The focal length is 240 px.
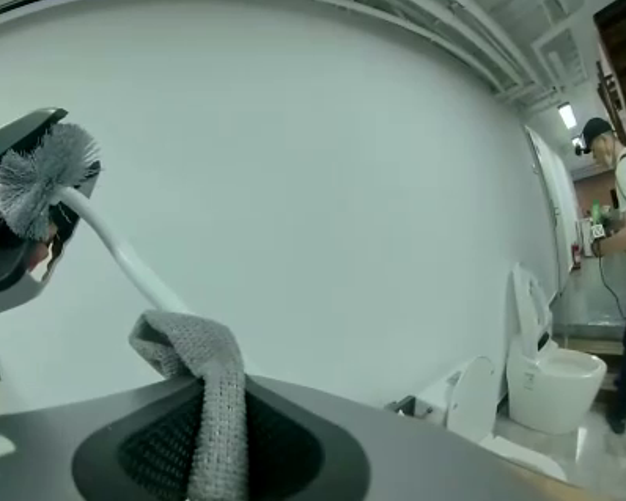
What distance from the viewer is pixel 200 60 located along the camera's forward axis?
671 millimetres

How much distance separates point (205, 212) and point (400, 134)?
98.8 centimetres

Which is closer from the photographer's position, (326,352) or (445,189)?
(326,352)

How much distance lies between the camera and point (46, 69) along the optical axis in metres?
0.37

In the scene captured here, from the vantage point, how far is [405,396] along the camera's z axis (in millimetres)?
899

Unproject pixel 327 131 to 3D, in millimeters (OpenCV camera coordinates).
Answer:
(75, -455, 888)

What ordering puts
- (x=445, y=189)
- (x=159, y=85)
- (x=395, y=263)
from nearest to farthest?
(x=159, y=85), (x=395, y=263), (x=445, y=189)

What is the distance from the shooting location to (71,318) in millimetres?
382

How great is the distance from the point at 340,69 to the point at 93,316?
136.6 cm

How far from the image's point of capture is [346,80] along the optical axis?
39.51 inches

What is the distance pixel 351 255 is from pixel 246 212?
387mm

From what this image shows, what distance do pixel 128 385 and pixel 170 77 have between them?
3.221 feet

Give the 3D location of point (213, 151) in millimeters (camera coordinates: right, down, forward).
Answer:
(-288, -309, 649)

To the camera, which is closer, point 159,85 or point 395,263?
point 159,85

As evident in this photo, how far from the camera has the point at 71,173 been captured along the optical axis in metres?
0.10

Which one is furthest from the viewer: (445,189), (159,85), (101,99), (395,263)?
(445,189)

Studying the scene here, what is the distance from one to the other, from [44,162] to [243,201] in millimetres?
602

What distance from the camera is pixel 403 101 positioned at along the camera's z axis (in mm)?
1191

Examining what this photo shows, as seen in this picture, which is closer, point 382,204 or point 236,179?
point 236,179

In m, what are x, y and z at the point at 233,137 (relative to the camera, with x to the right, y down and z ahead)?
(-0.235, -0.368, 0.690)

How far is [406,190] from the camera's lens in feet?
3.46

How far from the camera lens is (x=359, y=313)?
2.712 ft

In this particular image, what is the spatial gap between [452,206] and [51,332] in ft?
5.59
